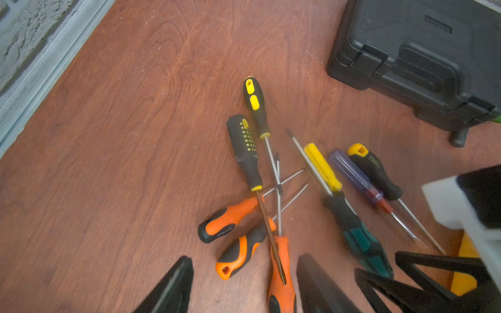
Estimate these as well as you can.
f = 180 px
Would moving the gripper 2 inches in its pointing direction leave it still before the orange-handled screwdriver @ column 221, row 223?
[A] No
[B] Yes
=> [B] Yes
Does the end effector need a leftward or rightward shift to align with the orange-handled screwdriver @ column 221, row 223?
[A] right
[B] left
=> [B] left
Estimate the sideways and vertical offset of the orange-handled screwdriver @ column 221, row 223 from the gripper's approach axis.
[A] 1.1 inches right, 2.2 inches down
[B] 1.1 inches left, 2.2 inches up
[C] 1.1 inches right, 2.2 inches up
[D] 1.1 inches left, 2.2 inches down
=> [D] 1.1 inches left, 2.2 inches down
